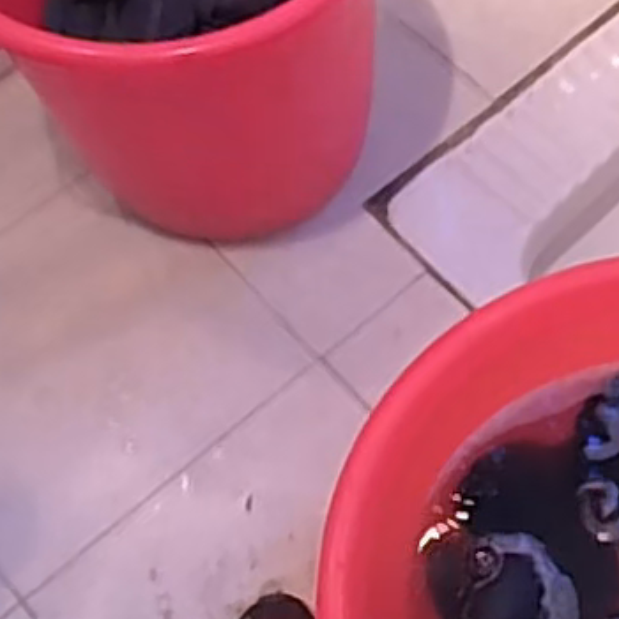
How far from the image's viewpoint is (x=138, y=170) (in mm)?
916

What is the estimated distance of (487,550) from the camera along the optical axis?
0.77 meters

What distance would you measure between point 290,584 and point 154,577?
0.361 feet

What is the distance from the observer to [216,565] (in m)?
0.87

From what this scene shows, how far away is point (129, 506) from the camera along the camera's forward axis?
899mm

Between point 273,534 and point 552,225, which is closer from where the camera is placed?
point 273,534

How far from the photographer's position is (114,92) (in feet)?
2.71

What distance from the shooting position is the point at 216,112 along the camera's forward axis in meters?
0.88

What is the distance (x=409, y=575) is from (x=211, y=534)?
0.20m

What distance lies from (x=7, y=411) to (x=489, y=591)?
456 millimetres

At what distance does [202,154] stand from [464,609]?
431 millimetres

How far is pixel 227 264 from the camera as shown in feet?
3.24

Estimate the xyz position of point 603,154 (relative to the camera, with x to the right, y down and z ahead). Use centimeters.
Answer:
(29.1, -15.3, 101.1)

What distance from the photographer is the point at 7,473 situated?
92.9cm

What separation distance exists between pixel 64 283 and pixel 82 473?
18.7 cm

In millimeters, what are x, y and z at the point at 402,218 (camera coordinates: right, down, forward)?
(89, -87, 995)

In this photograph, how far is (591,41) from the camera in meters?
1.07

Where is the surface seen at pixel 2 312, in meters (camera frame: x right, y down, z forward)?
(-0.277, 0.002, 0.999)
